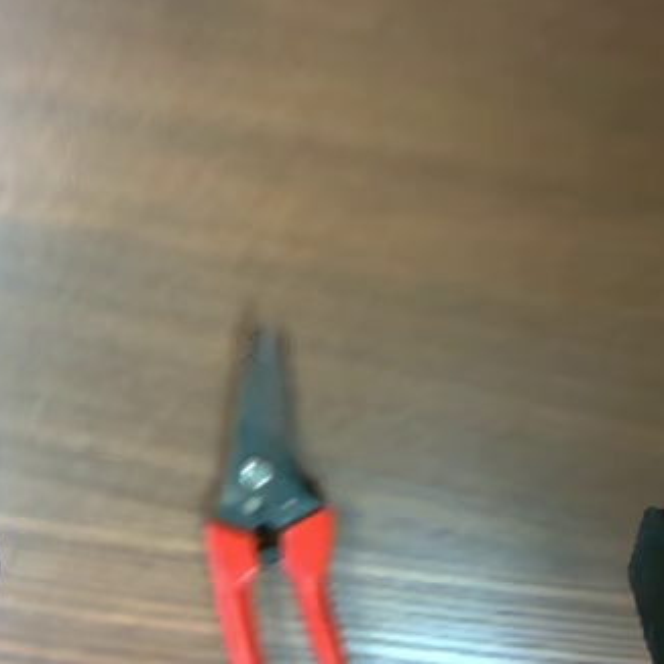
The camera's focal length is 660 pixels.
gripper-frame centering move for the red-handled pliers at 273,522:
16 mm left, 122 mm down.
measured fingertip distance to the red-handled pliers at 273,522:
181 mm.
